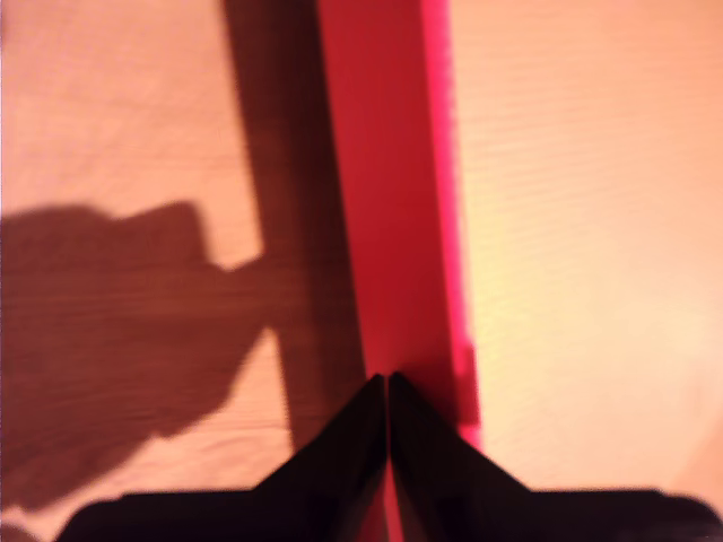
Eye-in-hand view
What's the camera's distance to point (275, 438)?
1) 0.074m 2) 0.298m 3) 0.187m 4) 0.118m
3
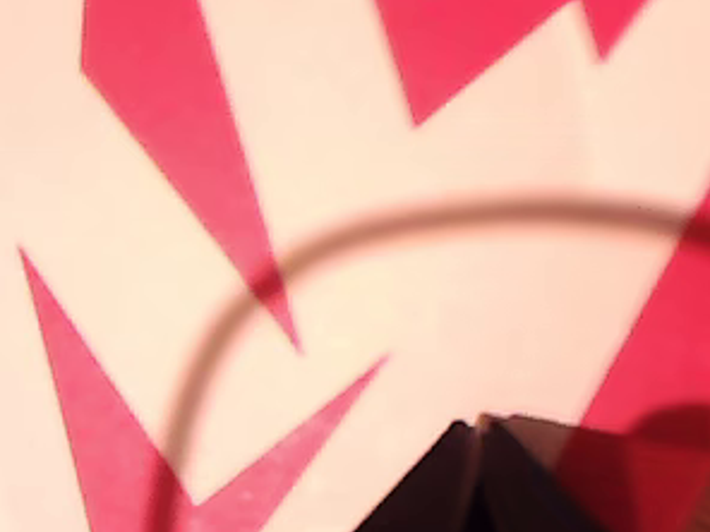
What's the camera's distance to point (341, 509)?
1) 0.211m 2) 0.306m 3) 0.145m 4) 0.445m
3
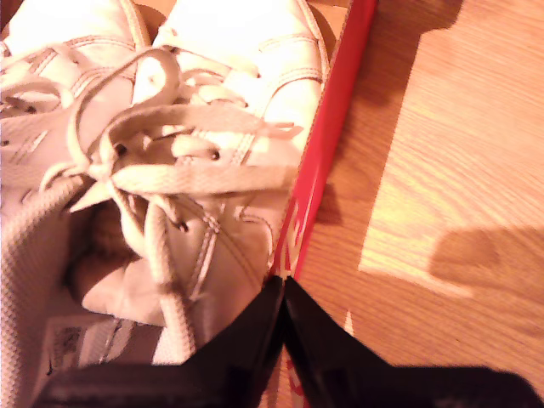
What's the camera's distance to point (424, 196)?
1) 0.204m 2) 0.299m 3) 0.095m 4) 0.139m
1
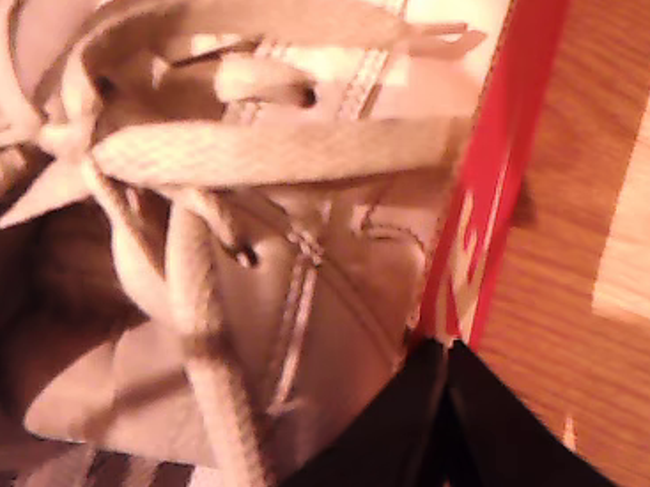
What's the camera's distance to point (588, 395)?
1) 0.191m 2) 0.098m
1
